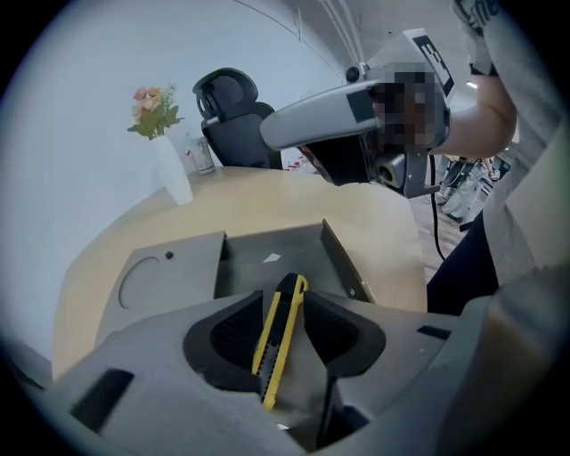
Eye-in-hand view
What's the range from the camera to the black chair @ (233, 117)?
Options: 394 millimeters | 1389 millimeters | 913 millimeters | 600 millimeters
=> 394 millimeters
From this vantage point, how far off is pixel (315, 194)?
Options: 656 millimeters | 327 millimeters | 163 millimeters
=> 327 millimeters
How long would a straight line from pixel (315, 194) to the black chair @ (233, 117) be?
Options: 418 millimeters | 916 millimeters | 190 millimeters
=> 418 millimeters
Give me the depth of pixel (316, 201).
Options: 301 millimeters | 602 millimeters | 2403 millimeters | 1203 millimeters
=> 301 millimeters
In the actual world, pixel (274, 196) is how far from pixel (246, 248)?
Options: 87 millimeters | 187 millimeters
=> 187 millimeters
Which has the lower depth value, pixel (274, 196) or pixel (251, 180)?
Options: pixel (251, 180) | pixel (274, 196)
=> pixel (274, 196)
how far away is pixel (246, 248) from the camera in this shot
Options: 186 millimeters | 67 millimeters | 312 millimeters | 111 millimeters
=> 186 millimeters
